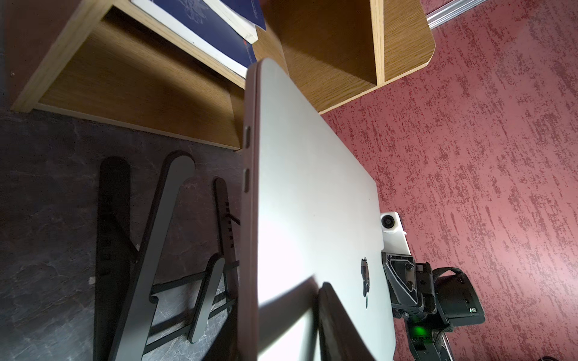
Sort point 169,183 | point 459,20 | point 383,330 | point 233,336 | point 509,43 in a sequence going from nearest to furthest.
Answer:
point 233,336, point 169,183, point 383,330, point 509,43, point 459,20

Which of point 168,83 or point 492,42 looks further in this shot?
point 492,42

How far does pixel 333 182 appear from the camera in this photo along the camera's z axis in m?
0.128

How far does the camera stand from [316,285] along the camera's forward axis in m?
0.089

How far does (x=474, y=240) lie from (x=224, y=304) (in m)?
0.722

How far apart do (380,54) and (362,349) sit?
29.3cm

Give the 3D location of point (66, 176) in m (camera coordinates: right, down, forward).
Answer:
(-0.229, -0.002, 0.209)

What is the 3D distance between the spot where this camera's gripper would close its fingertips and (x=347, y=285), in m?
0.052

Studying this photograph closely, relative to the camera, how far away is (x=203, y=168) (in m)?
0.377

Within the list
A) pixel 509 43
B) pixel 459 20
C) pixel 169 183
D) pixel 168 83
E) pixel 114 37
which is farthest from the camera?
pixel 459 20

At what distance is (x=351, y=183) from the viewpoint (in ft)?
0.552

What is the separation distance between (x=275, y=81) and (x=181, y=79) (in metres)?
0.350

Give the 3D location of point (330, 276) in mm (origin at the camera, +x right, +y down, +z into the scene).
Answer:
(22, 47, 104)

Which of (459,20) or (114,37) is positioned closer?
(114,37)

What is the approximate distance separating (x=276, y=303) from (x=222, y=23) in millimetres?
236

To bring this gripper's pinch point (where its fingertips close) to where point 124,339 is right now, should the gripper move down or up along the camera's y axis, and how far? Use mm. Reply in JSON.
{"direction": "down", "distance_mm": 85}

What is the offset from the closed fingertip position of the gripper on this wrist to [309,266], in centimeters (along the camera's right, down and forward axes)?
(0.9, -1.6, -1.0)

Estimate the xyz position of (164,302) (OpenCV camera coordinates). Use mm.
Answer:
(-158, 149, 261)

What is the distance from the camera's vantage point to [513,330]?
55.9cm

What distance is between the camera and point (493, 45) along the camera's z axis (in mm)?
618

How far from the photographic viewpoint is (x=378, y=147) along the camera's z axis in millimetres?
745

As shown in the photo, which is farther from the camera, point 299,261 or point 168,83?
point 168,83

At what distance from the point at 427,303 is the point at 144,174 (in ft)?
1.435

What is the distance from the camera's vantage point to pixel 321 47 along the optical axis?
380 mm

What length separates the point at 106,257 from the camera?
0.715 ft

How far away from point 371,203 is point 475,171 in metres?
0.611

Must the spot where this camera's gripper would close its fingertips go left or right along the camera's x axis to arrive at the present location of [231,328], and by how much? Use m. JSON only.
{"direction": "left", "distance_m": 0.018}
